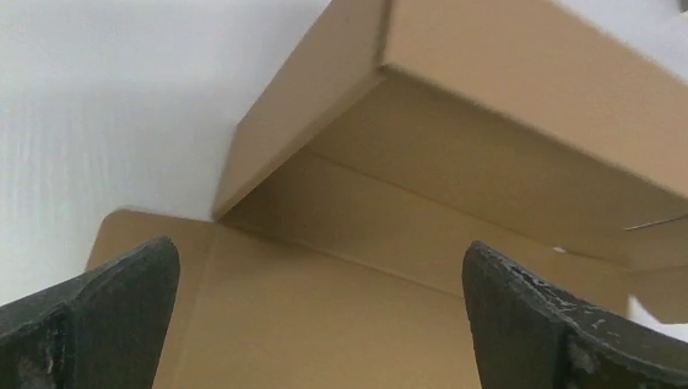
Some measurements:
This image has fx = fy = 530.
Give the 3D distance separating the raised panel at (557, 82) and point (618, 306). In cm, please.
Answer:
31.3 cm
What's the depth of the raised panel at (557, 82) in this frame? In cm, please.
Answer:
17.6 cm, roughly.
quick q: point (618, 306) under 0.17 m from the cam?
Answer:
nope
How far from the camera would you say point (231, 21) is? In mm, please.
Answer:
Depth: 323 mm.
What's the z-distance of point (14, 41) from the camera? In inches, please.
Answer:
It's roughly 10.4 in from the lens.
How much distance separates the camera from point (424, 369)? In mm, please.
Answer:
The camera is 332 mm from point (424, 369).
